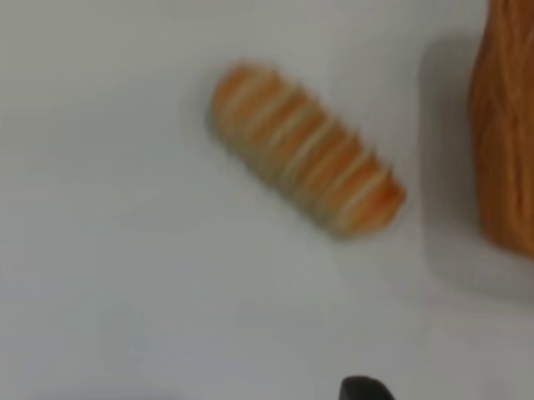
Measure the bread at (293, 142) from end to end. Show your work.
Real span ≈ 14.4 cm
Edges: (219, 80), (389, 222)
Span in pixels = √((389 - 219)² + (222 - 80)²) = 222 px
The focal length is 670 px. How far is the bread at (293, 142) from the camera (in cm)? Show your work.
Distance from the camera = focal length · real span / span in pixels = 670 · 14.4 / 222 = 43.5 cm
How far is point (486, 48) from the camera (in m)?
0.429
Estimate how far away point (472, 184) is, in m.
0.478
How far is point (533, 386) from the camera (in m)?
0.451
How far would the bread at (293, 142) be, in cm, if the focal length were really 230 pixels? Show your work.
Distance from the camera = focal length · real span / span in pixels = 230 · 14.4 / 222 = 14.9 cm
